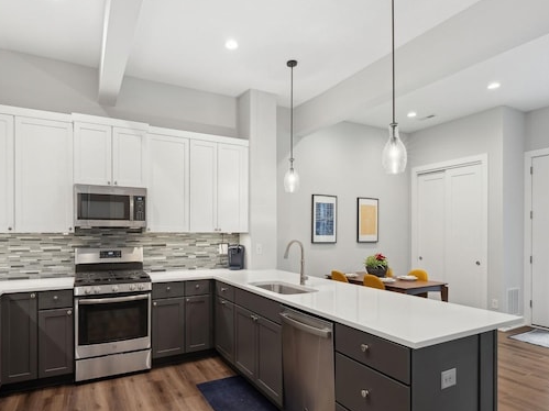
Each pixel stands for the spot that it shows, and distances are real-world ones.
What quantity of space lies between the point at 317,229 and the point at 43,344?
376 centimetres

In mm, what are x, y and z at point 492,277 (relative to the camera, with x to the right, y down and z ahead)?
(3058, 1027, 5264)

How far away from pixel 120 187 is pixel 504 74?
174 inches

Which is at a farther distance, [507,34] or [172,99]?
[172,99]

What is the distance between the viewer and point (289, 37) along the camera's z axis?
3.38 metres

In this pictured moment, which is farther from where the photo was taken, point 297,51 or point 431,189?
point 431,189

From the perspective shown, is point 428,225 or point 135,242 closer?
point 135,242

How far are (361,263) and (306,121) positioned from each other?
2.49m

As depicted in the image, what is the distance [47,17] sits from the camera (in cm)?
292

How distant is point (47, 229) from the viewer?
3.26m

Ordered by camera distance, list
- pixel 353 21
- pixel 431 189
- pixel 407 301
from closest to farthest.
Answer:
pixel 407 301 < pixel 353 21 < pixel 431 189

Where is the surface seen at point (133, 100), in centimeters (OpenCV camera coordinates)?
(-164, -121, 410)

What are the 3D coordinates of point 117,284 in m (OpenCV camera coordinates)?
(-1.47, 0.73, 3.21)

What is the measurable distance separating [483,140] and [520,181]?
0.80 meters

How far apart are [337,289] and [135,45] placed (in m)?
2.93

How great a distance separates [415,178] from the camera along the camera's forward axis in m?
6.58

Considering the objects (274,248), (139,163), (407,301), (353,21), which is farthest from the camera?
(274,248)

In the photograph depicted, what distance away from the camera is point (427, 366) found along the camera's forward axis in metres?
1.67

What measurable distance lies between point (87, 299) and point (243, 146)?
248 cm

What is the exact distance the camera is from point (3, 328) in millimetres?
2757

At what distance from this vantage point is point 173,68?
3935mm

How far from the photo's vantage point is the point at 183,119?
444 centimetres

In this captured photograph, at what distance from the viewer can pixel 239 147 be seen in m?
4.45
